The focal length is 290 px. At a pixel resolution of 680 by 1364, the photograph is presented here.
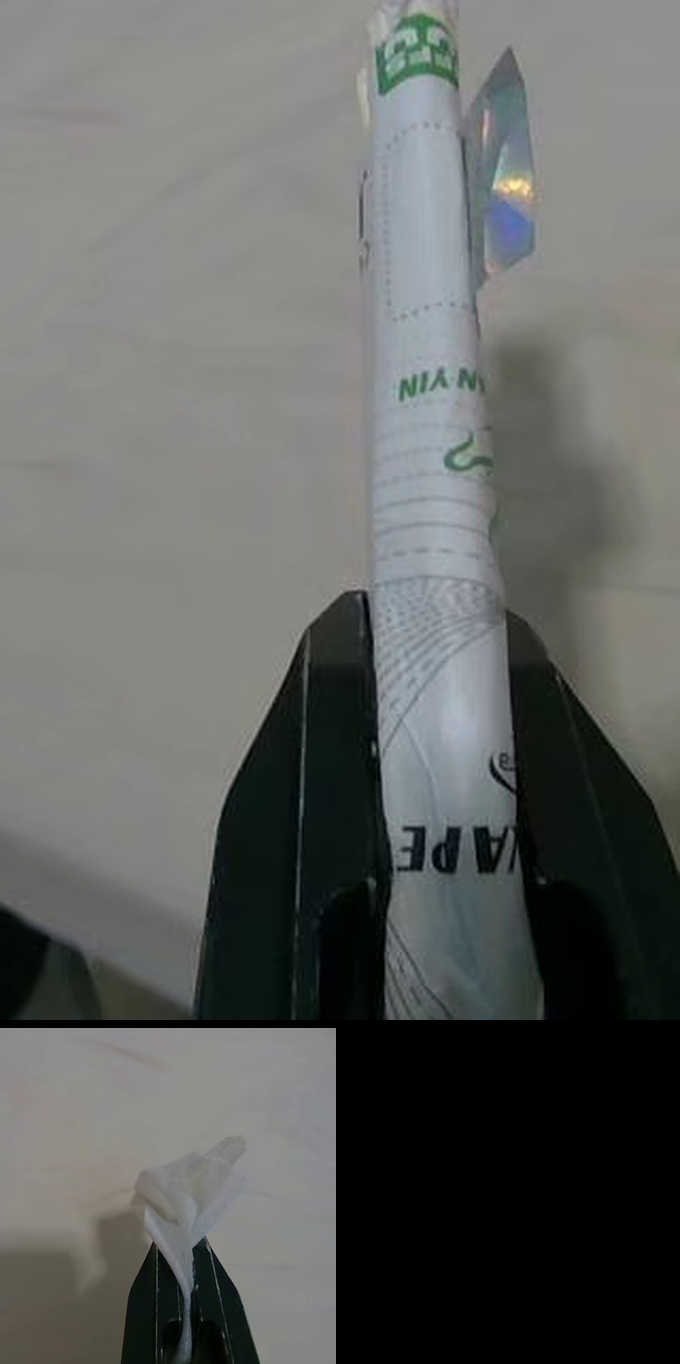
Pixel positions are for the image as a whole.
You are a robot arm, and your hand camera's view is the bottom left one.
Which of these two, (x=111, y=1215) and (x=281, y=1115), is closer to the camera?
(x=111, y=1215)

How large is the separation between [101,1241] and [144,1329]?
10.1 cm

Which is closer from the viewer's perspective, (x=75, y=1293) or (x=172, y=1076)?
(x=75, y=1293)

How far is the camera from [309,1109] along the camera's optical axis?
0.32 metres

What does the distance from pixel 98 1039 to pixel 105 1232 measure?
0.22 m

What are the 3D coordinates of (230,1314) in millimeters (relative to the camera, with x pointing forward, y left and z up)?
(66, -14, -27)

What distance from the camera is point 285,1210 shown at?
211 mm

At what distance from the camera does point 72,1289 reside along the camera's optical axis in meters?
0.14

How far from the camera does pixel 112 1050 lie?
0.28 meters

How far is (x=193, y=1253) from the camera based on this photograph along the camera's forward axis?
0.08 meters

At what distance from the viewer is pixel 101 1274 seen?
147 mm

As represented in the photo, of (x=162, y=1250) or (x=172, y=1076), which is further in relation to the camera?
(x=172, y=1076)

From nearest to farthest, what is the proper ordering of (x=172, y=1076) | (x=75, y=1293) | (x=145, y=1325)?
(x=145, y=1325)
(x=75, y=1293)
(x=172, y=1076)

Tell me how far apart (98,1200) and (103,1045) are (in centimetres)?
18.7

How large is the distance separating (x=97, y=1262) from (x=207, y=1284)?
93mm

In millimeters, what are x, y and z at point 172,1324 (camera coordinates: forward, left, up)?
(66, -1, -30)

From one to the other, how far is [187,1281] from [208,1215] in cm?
2.5

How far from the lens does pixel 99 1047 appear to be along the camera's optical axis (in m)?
0.28

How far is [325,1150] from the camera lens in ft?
0.93

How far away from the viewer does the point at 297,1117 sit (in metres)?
0.30

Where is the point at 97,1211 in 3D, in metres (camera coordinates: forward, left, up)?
(0.168, 0.042, -0.009)

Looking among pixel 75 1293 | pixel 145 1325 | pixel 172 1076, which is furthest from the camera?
pixel 172 1076

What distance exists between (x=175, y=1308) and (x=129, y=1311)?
0.01m
